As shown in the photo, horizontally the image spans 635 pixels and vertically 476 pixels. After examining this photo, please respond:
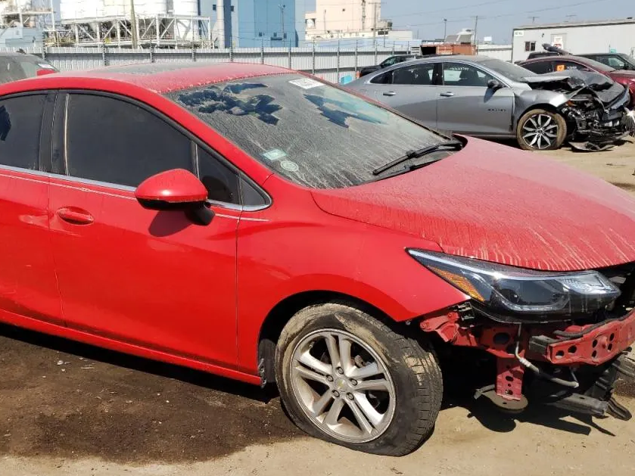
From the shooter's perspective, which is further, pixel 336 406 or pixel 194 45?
pixel 194 45

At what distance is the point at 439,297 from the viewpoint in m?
2.95

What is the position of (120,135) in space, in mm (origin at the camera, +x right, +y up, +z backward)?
(-997, 522, -3755)

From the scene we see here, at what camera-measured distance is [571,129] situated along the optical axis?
1287 cm

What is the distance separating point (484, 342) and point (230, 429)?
1346mm

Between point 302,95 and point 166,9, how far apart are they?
2023 inches

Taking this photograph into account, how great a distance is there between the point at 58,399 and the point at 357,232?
2022mm

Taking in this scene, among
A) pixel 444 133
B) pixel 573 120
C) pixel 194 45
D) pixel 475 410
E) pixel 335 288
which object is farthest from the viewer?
pixel 194 45

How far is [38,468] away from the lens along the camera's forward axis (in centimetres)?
331

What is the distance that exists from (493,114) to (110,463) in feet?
35.1

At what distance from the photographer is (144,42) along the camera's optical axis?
49.8m

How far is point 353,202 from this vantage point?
323 cm

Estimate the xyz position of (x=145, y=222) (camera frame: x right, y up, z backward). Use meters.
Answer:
(-0.82, 0.08, -3.55)

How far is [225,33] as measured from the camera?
59407 mm

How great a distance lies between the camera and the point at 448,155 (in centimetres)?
421

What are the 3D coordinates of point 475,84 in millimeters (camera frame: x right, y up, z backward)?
(2655, 2585, -13039)

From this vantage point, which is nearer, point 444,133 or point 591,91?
point 444,133

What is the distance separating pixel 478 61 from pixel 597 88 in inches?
81.7

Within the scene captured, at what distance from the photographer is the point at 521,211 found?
10.8 feet

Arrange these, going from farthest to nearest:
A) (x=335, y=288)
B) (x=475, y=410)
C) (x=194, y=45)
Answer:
(x=194, y=45) > (x=475, y=410) > (x=335, y=288)

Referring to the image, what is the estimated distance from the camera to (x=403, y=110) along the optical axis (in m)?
13.6

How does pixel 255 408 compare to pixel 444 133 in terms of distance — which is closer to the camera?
pixel 255 408

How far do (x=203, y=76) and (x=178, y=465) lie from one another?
6.65 feet
